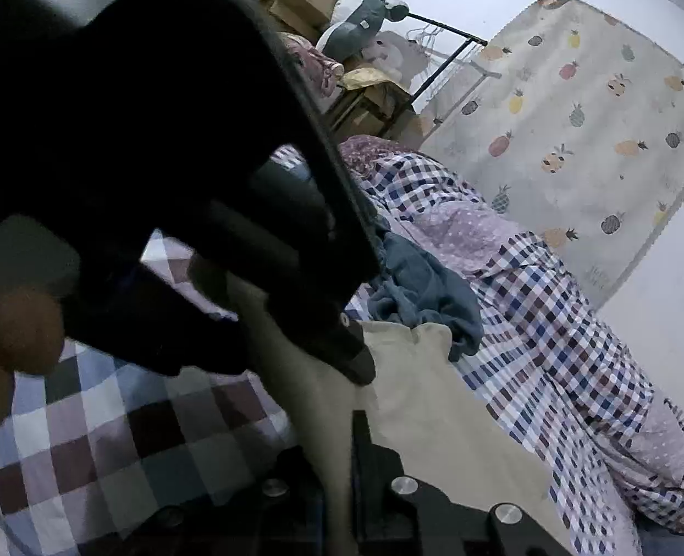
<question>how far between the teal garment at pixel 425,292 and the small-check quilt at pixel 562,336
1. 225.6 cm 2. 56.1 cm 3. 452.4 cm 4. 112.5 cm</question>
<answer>2</answer>
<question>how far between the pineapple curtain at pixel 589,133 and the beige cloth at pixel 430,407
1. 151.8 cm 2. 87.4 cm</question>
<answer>1</answer>
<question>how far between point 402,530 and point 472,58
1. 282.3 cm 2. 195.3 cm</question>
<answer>2</answer>
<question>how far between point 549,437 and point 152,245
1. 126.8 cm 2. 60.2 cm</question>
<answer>2</answer>
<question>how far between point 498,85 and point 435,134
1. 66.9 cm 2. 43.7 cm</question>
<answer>2</answer>
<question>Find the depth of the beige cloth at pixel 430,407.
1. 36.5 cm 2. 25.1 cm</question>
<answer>2</answer>
